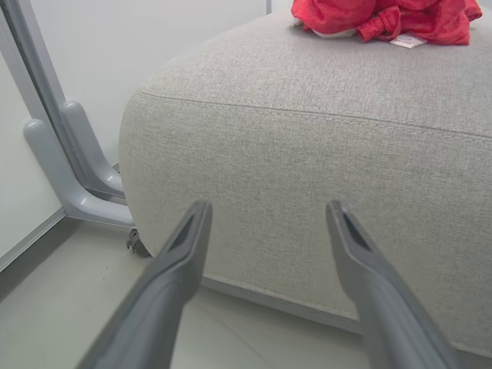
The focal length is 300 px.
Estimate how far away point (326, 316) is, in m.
0.363
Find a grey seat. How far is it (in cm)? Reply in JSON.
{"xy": [489, 149], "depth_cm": 21.0}
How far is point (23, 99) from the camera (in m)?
0.440
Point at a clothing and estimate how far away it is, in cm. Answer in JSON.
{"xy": [386, 6], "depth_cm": 30.1}
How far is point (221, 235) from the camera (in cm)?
31.6
